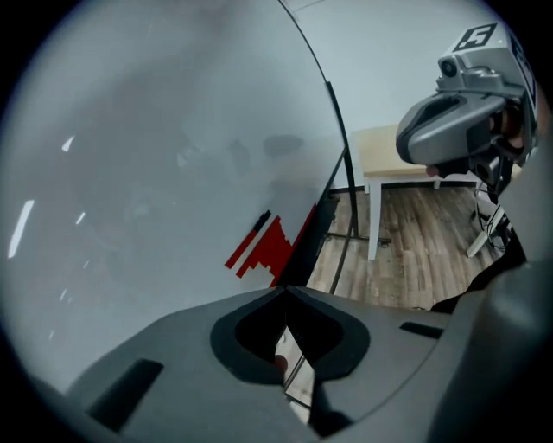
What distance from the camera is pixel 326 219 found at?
281 mm

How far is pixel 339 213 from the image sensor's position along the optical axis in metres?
1.299

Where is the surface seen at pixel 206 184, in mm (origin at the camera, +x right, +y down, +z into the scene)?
(-71, -37, 117)

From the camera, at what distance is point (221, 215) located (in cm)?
13.3

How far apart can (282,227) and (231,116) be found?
0.565ft

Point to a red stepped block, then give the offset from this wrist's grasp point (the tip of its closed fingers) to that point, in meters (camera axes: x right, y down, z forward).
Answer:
(275, 252), offset (-0.013, -0.005, 0.094)

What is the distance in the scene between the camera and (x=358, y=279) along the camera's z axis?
33.09 inches

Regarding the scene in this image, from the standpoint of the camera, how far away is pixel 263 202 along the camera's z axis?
0.178 metres

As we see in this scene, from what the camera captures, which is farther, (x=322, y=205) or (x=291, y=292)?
(x=322, y=205)

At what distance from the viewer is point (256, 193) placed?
16.8cm

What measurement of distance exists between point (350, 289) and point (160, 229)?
3.527ft

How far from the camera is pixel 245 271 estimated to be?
161 millimetres

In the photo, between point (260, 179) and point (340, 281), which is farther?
point (340, 281)

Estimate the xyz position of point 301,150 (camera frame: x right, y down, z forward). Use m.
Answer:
(0.049, -0.148, 0.250)

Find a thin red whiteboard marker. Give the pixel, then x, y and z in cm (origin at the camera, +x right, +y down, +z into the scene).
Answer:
(249, 240), at (-3.8, 2.4, 16.4)

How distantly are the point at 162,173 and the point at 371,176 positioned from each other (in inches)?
25.26

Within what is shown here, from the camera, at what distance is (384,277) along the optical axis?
0.752 metres

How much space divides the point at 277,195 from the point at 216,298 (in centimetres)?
16.4
